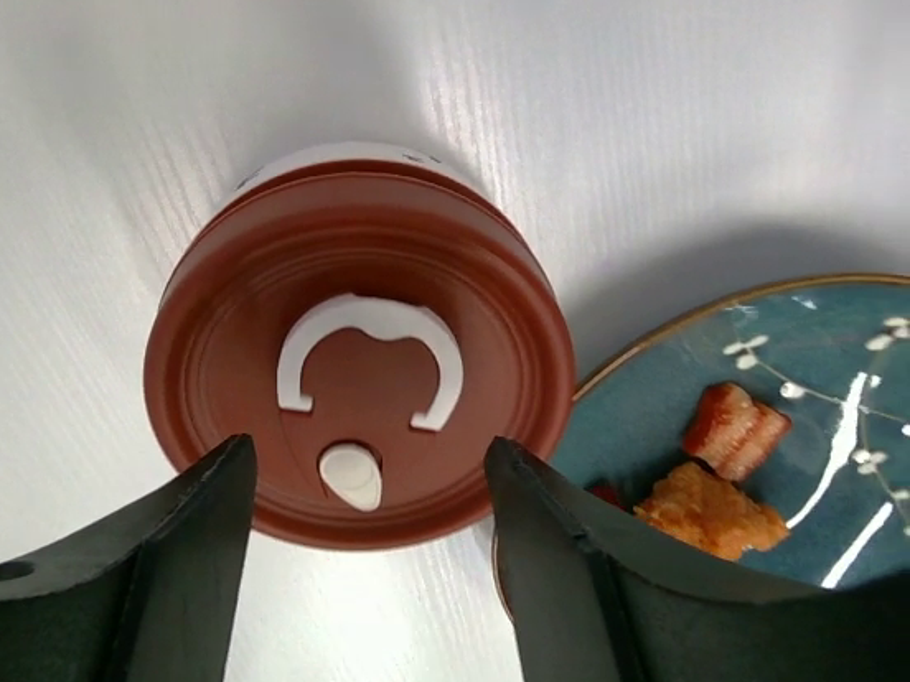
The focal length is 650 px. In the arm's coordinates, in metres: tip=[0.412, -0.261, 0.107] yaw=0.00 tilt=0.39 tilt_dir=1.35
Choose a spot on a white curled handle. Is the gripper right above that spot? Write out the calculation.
White curled handle: at (388, 320)
Where the gripper would land: (369, 395)
Offset right in the image ≈ 0.004 m
Offset up in the image ≈ 0.024 m
Image right, in the arm's axes = (cos(yaw), sin(yaw)) = (cos(0.00), sin(0.00)) = (1.000, 0.000)
Image up, in the arm's axes = (-sin(yaw), cos(yaw)) = (0.000, 1.000)
Move = offset right × image right + offset up × image up = 0.004 × (1.000, 0.000) + 0.024 × (0.000, 1.000) = (0.004, 0.024) m
Goal = tip + move = (0.412, -0.261) + (0.004, 0.024) = (0.416, -0.237) m
Distance to move = √(0.004² + 0.024²) = 0.024 m
Lined up (within 0.02 m)? 0.024 ≥ 0.02, so no
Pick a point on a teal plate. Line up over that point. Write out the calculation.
Teal plate: at (816, 348)
Where the gripper would land: (369, 395)
Offset right in the image ≈ 0.167 m
Offset up in the image ≈ -0.013 m (as if seen from straight overhead; perspective puts the point's pixel above the landing spot)
Image right, in the arm's axes = (cos(yaw), sin(yaw)) = (cos(0.00), sin(0.00)) = (1.000, 0.000)
Image up, in the arm's axes = (-sin(yaw), cos(yaw)) = (0.000, 1.000)
Move = offset right × image right + offset up × image up = 0.167 × (1.000, 0.000) + (-0.013) × (0.000, 1.000) = (0.167, -0.013) m
Goal = tip + move = (0.412, -0.261) + (0.167, -0.013) = (0.579, -0.274) m
Distance to move = √(0.167² + (-0.013)²) = 0.168 m
Lined up already (within 0.02 m)? 0.168 ≥ 0.02, so no
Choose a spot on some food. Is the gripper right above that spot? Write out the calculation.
Food: at (696, 508)
Where the gripper would land: (369, 395)
Offset right in the image ≈ 0.128 m
Offset up in the image ≈ -0.074 m
Image right, in the arm's axes = (cos(yaw), sin(yaw)) = (cos(0.00), sin(0.00)) = (1.000, 0.000)
Image up, in the arm's axes = (-sin(yaw), cos(yaw)) = (0.000, 1.000)
Move = offset right × image right + offset up × image up = 0.128 × (1.000, 0.000) + (-0.074) × (0.000, 1.000) = (0.128, -0.074) m
Goal = tip + move = (0.412, -0.261) + (0.128, -0.074) = (0.540, -0.335) m
Distance to move = √(0.128² + (-0.074)²) = 0.148 m
Lined up (within 0.02 m)? 0.148 ≥ 0.02, so no
